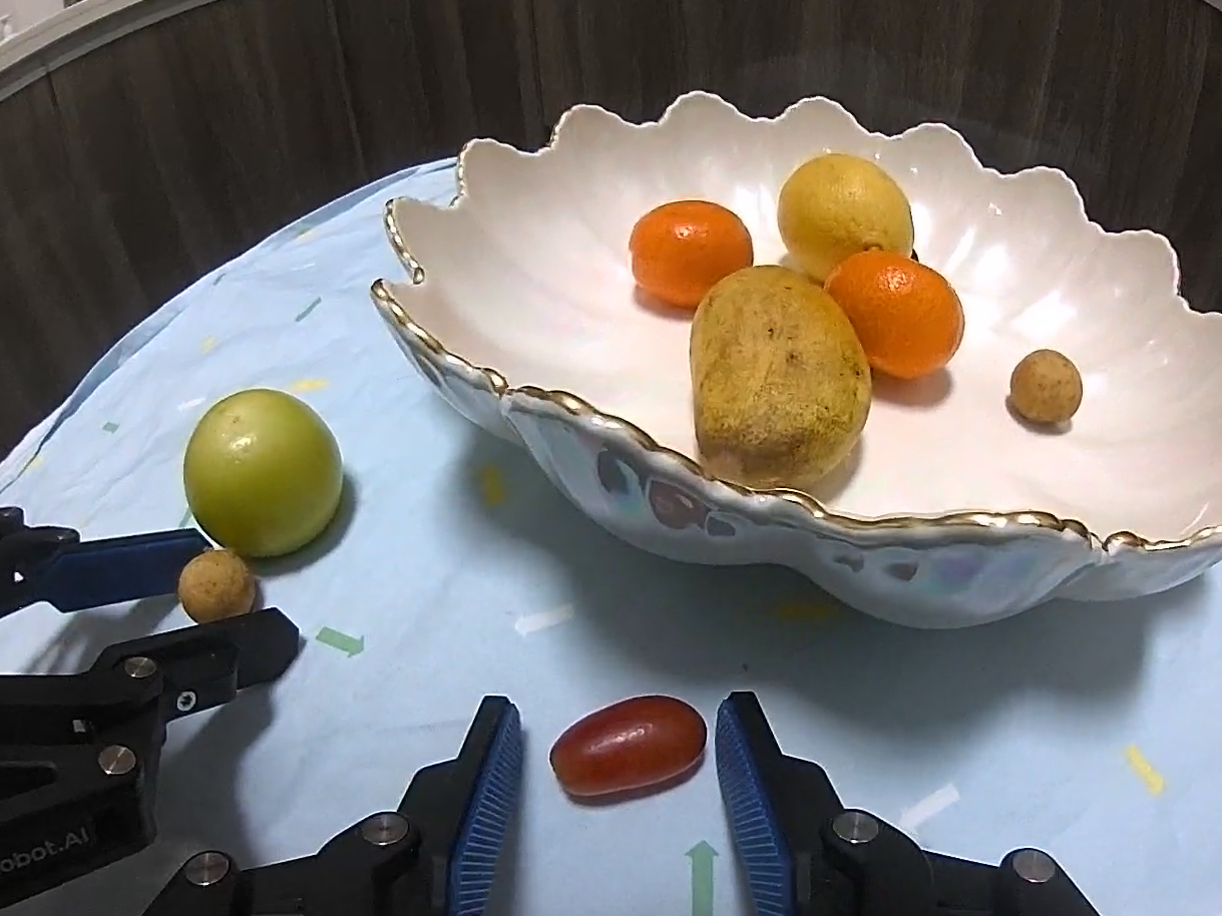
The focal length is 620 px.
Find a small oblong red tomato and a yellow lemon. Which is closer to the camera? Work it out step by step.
Small oblong red tomato: at (638, 743), depth ≈ 11.2 cm
Yellow lemon: at (844, 204), depth ≈ 18.5 cm
Compare the depths: 11.2 < 18.5
Answer: small oblong red tomato
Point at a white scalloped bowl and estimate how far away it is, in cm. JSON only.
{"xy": [960, 516], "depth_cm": 6.8}
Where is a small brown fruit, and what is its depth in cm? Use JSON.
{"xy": [215, 584], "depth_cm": 13.5}
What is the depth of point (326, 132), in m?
0.71
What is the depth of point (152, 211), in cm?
54.6
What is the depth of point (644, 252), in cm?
20.1
